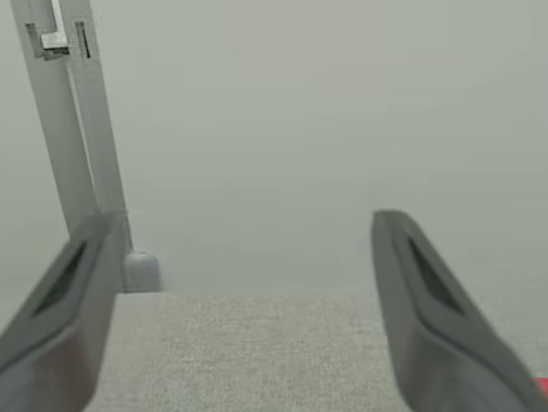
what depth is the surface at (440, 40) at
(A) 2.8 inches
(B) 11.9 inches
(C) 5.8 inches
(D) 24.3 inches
D
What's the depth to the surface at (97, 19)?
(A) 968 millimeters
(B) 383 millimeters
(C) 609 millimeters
C
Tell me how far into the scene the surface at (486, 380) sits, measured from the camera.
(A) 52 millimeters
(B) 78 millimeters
B
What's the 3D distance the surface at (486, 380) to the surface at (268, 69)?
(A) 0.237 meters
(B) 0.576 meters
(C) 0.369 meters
B
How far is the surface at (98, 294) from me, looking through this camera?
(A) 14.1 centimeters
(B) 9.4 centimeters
B
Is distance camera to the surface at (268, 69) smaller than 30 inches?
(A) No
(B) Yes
B
